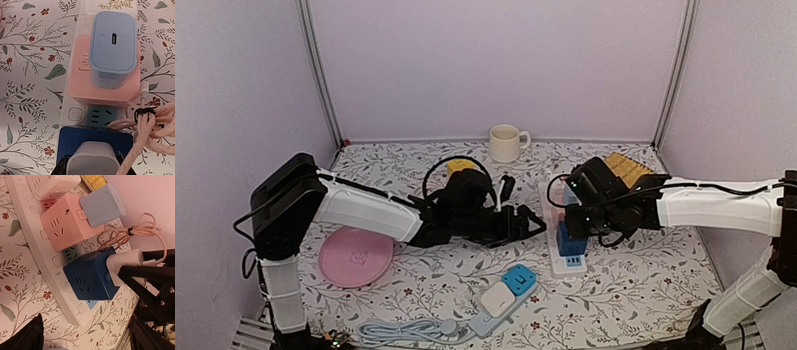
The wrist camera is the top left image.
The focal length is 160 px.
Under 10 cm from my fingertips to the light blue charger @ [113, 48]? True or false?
true
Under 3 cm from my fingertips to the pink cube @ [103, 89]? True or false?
false
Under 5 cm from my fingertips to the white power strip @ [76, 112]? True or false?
false
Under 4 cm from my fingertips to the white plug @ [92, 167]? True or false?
true
